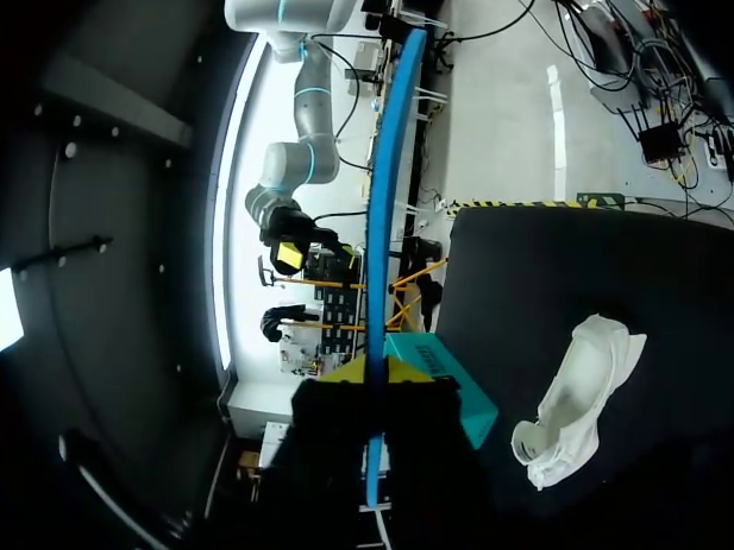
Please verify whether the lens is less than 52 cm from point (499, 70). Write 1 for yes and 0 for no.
0

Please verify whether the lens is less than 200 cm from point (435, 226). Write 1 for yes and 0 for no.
0

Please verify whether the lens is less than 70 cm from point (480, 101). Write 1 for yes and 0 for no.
0

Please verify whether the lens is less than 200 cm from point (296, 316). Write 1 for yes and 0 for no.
0

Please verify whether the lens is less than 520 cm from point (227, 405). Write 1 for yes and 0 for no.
1

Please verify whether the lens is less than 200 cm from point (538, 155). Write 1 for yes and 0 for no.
1

